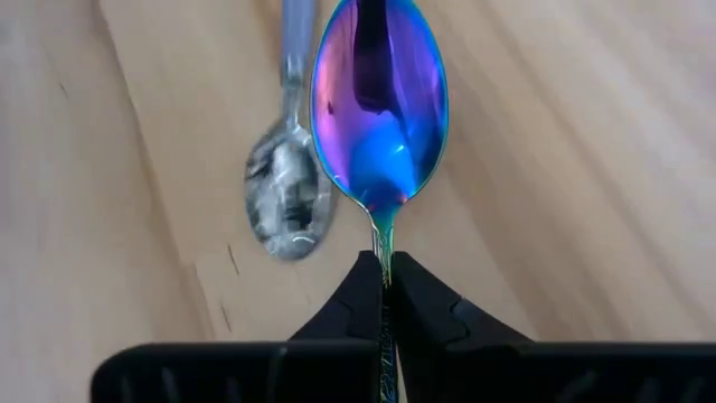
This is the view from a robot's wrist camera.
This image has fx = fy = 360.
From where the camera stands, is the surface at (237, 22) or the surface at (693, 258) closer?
The surface at (693, 258)
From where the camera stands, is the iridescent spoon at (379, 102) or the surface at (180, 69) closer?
The iridescent spoon at (379, 102)
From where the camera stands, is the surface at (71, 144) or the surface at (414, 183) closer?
The surface at (414, 183)
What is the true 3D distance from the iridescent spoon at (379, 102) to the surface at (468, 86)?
6.2 cm
